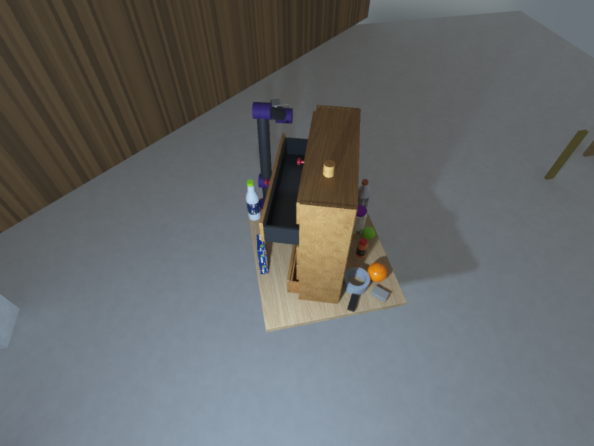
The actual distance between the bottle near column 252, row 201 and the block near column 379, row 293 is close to 2.3 feet.
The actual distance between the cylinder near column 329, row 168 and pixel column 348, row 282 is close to 1.9 feet.
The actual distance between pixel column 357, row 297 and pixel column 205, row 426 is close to 4.2 feet.
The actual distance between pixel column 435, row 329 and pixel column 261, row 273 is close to 4.8 feet.
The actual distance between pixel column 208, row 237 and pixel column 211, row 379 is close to 3.6 feet.
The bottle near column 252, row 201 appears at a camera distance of 5.4 feet.
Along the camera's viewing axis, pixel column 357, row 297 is 4.7 feet out.
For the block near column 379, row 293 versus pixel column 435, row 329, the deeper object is pixel column 435, row 329.
